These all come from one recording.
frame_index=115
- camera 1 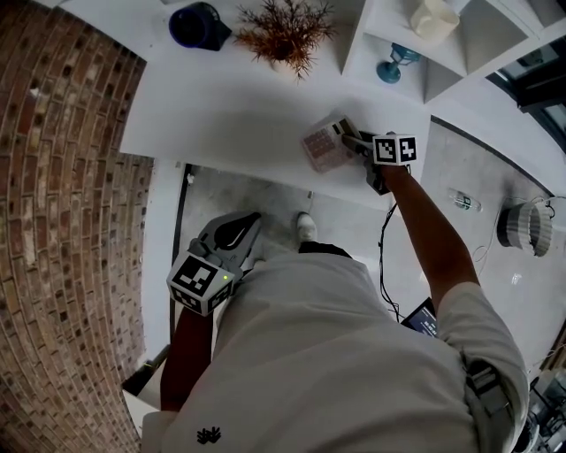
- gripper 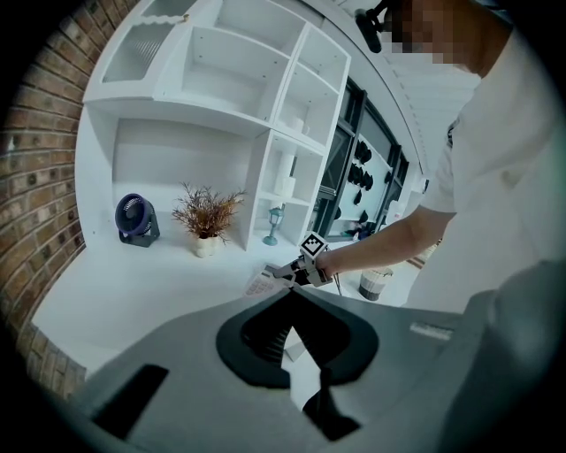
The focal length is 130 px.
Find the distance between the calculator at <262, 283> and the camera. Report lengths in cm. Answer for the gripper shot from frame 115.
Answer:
About 39.1 centimeters from the camera.
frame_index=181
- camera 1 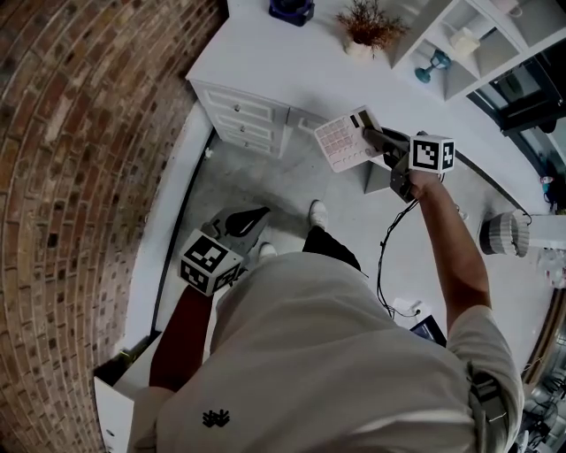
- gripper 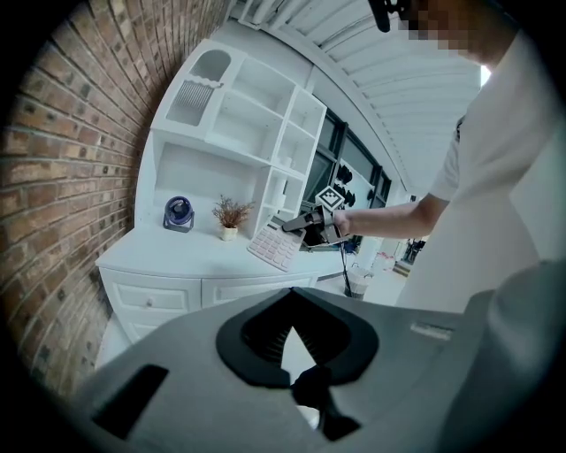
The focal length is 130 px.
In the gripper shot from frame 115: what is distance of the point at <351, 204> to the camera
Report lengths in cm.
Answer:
It's about 193.9 centimeters away.
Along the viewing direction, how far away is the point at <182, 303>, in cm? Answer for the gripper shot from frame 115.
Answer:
Depth: 25.4 centimeters.
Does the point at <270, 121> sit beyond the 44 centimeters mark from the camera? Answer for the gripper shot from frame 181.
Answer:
Yes
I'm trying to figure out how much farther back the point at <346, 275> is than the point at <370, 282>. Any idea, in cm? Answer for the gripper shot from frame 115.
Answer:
About 47.2 centimeters.
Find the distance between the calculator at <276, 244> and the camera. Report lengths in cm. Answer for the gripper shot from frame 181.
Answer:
Around 34.0 centimeters.
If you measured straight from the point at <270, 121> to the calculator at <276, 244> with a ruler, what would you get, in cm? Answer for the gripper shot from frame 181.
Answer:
I get 88.4 centimeters.
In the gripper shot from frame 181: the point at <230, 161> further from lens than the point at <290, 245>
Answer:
Yes
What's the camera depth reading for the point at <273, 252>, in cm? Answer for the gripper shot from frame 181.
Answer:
That's 32.2 centimeters.
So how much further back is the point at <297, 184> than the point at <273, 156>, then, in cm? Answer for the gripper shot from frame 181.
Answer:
Around 20.9 centimeters, I think.
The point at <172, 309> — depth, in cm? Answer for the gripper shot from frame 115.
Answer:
I'd say 23.0 centimeters.
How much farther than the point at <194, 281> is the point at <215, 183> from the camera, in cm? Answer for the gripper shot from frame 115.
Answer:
29.7 centimeters.
